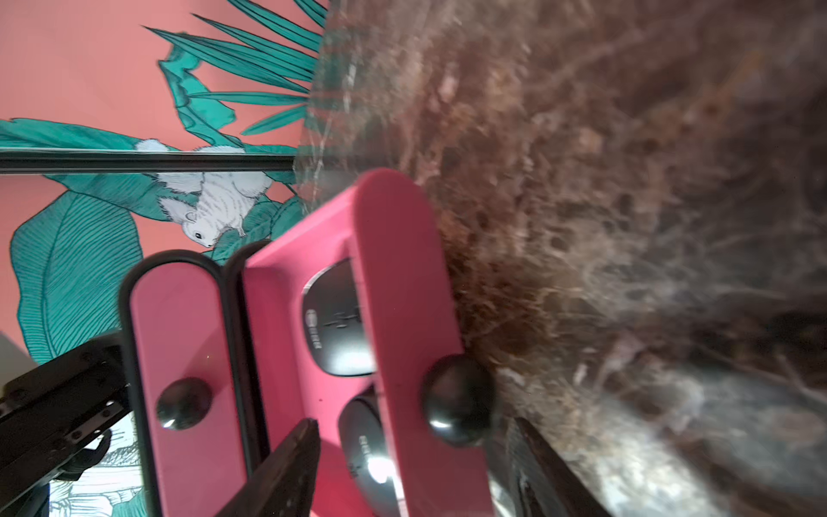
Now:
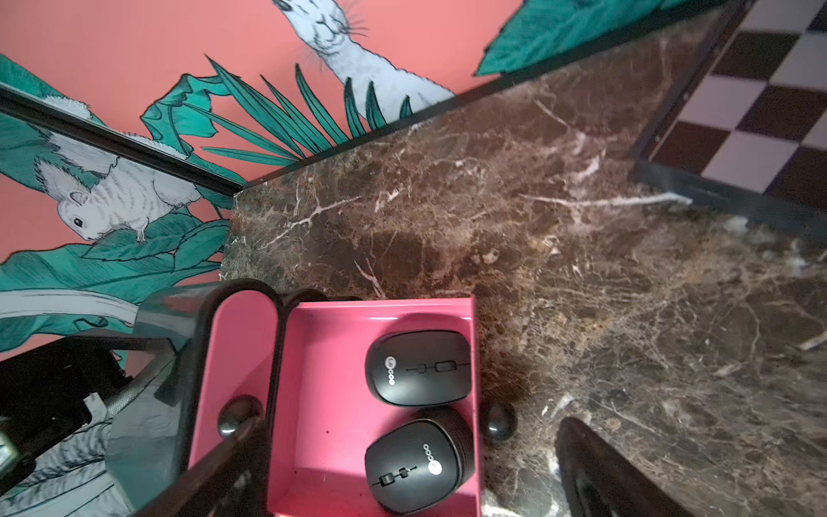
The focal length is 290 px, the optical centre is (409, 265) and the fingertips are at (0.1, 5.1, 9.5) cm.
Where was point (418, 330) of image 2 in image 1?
[331, 265]
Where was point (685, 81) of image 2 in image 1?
out of view
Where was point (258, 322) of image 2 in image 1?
[190, 294]
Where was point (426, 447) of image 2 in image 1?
[364, 440]
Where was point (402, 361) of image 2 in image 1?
[323, 314]
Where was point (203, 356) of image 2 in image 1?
[134, 343]
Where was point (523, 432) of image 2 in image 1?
[545, 410]
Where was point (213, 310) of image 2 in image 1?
[129, 294]
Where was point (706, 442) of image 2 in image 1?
out of view
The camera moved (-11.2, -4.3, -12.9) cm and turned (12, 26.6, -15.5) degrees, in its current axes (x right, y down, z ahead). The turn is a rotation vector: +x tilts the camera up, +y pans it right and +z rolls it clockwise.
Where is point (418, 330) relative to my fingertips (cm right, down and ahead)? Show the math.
Same point in image 1: (331, 265)
Lens distortion: small
With the camera's turn undone = (331, 265) rotated by (-12, -26.6, 15.5) degrees = (144, 286)
Shift in x = 144 - 418 = -274 px
Pixels from centre = 144 - 409 = -265 px
Depth = (focal length * move right - pixels from centre * move ahead) / shift = (290 * (-11.2) - (-265) * (-12.9)) / (-274) = (-3248 - 3418.5) / (-274) = -6666.5 / (-274) = 24.3 cm
Right of the camera ≈ 0.7 cm
Down from the camera ≈ 5.0 cm
Offset = (right, down, depth) - fingertips = (0.7, 5.0, 24.3) - (0.1, 5.1, 9.5) = (0.6, -0.1, 14.8) cm
If I closed now, would that point be between the fingertips? no
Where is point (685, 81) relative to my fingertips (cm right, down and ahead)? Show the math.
Same point in image 1: out of view, so can't triangulate
Depth ≈ 18.6 cm
Right of the camera ≈ 17.7 cm
Down from the camera ≈ -11.1 cm
Offset = (right, down, depth) - fingertips = (17.7, -11.1, 18.6) - (0.1, 5.1, 9.5) = (17.6, -16.2, 9.1) cm
If I closed now, would that point be between the fingertips? no
